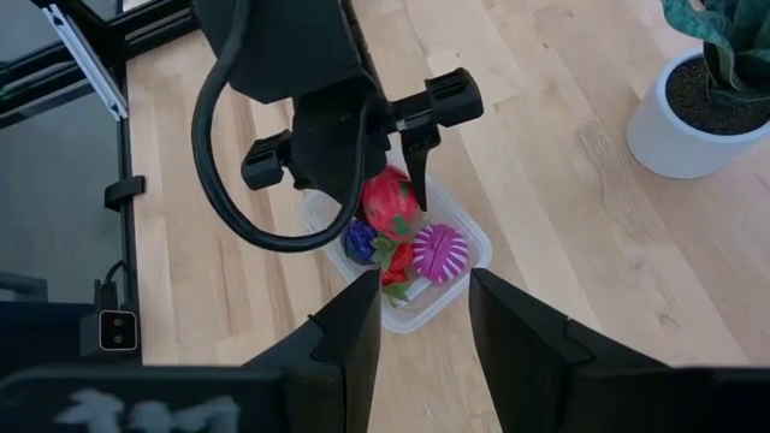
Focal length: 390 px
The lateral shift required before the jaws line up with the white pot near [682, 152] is 0.25m right.
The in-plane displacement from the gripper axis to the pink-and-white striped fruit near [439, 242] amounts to 0.04m right and 0.09m down.
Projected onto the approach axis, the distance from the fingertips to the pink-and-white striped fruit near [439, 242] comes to 0.23m.
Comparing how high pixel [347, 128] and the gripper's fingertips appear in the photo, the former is higher.
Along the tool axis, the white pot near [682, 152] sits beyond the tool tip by 0.24m.
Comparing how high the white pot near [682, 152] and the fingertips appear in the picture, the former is higher.
